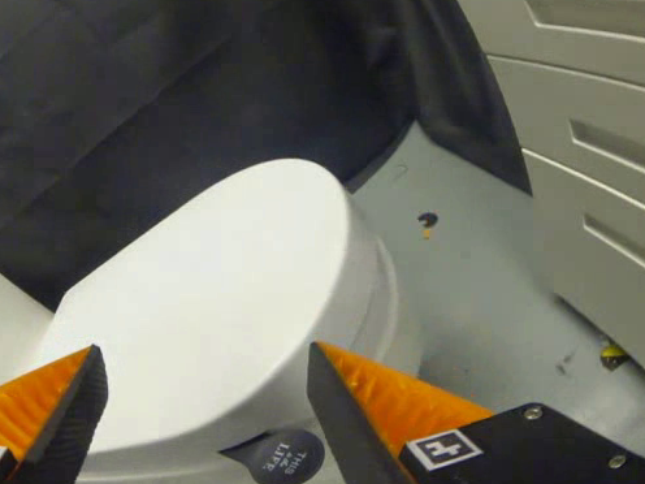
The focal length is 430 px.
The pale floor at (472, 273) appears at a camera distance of 0.794 m.
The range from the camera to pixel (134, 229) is 1.083 m.
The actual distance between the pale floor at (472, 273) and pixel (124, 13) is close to 1.054 m.
